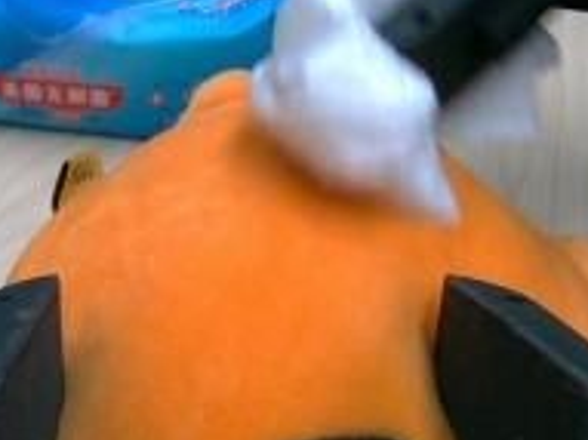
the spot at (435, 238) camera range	0.10 m.
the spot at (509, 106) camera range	0.14 m.
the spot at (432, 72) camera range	0.12 m.
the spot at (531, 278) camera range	0.11 m.
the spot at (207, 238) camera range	0.10 m.
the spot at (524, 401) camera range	0.08 m.
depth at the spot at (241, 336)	0.09 m.
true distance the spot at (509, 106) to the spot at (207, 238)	0.07 m.
